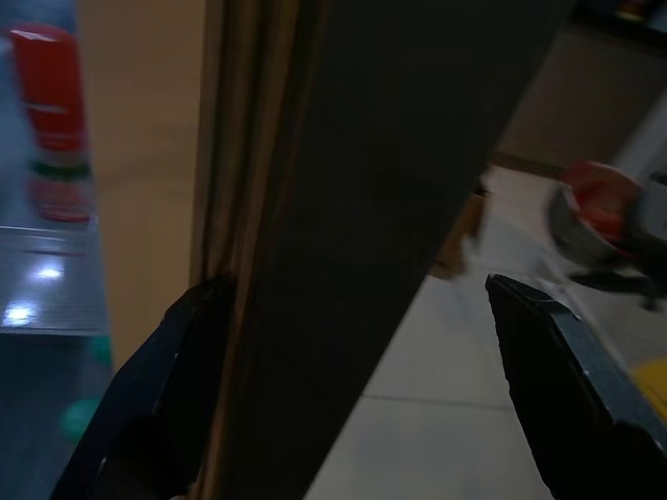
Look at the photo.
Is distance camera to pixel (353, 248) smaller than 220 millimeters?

Yep.

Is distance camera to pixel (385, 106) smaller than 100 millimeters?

Yep.

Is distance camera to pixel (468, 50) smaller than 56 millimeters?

Nope.

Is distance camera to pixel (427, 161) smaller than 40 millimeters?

Nope.

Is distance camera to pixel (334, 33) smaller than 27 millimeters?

Nope.

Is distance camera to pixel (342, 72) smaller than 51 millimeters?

Nope.

